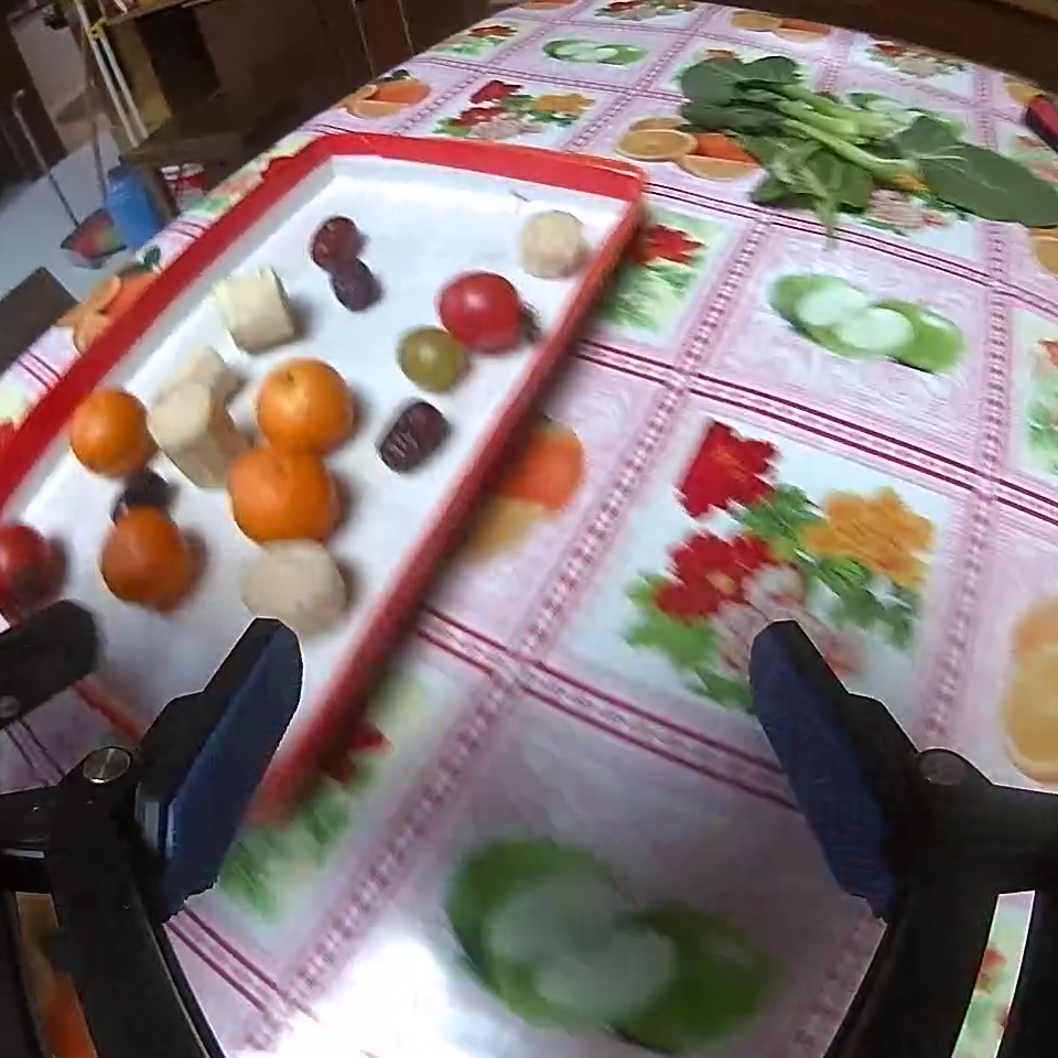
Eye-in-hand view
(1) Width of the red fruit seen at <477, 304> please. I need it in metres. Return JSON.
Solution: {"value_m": 0.032}
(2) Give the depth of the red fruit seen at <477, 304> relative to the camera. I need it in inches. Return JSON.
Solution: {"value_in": 9.7}
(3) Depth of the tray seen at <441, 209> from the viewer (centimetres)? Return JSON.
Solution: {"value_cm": 33.4}
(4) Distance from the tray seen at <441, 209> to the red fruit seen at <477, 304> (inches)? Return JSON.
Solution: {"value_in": 4.5}
